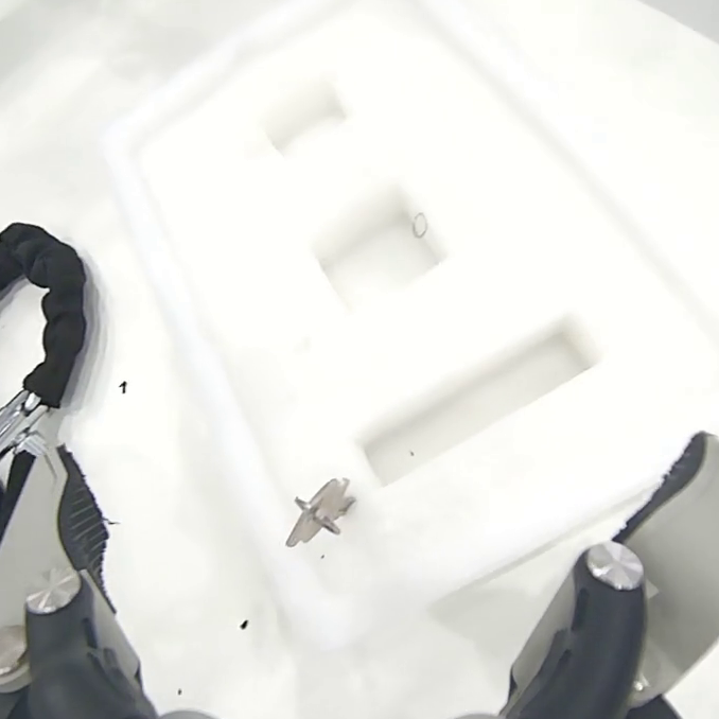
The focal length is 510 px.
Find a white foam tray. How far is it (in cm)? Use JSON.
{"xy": [406, 287], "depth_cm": 22.2}
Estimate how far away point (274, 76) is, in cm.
26.7
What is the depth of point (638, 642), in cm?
7.3
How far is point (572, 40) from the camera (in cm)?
25.5
